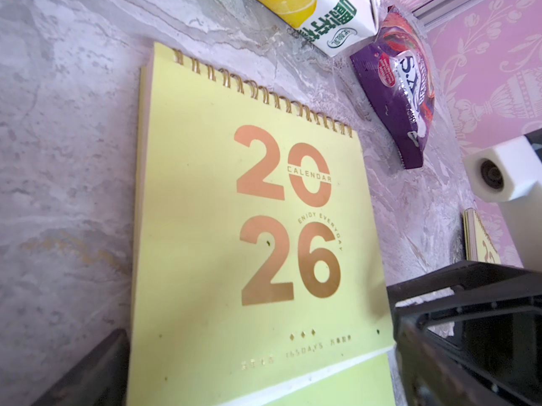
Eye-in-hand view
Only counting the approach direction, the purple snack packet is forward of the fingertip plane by 219 millimeters.
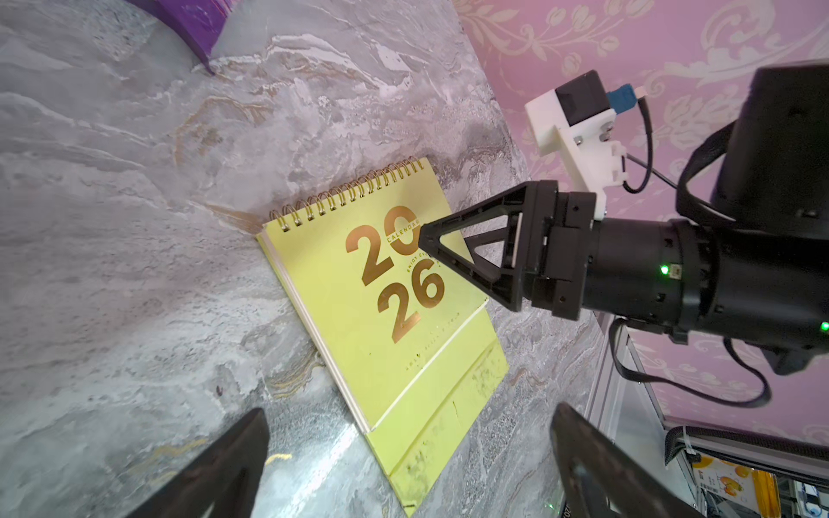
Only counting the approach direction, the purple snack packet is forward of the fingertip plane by 124 millimeters.
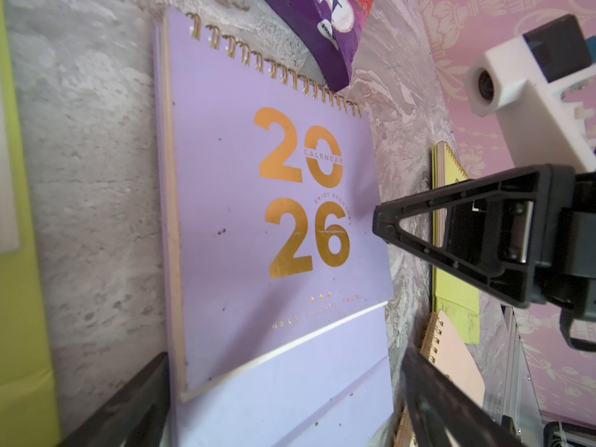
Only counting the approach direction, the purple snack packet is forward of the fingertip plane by 127 millimeters.
